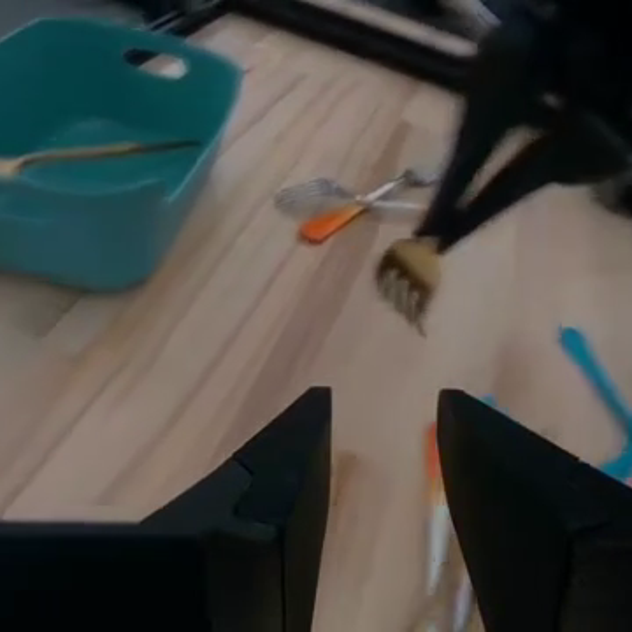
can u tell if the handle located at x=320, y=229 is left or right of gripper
left
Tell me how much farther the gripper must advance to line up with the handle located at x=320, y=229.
0.318m
